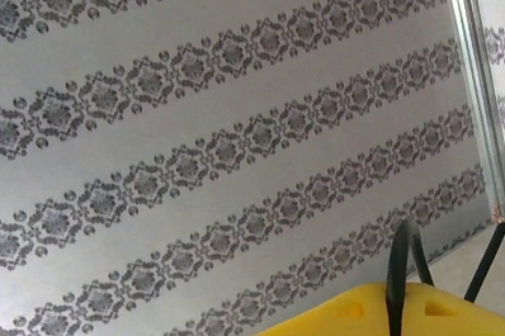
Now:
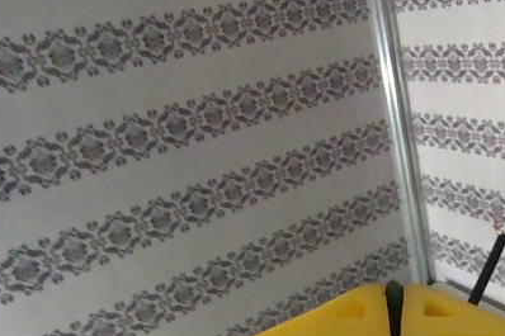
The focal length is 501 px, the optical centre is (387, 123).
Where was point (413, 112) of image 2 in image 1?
[485, 28]
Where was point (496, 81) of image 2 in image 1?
out of view
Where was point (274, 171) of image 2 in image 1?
[338, 99]
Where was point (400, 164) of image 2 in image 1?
[472, 86]
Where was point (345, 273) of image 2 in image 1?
[418, 202]
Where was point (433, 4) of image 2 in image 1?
out of view
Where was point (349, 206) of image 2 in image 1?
[419, 132]
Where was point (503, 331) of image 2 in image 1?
on the gripper
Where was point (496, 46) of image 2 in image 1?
out of view
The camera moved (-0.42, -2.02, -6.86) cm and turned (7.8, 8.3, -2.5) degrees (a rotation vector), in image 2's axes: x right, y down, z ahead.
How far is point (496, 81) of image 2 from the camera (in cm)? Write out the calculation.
Match in image 1: out of view, so can't triangulate
Estimated depth ~ 83.0 cm
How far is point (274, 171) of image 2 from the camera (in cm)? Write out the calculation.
Match in image 1: (338, 99)
Lens distortion: small
With the camera's turn undone = (338, 99) rotated by (-7.8, -8.3, 2.5) degrees = (262, 164)
Parallax in x = 262 - 274 = -12 px
Pixels from centre = 262 - 387 = -125 px
Depth = (focal length * move right - pixels from centre * move ahead) / parallax = (501 * (-0.42) - (-125) * (-6.86)) / (-12) = (-210.42 - 857.5) / (-12) = -1067.92 / (-12) = 89.0 cm
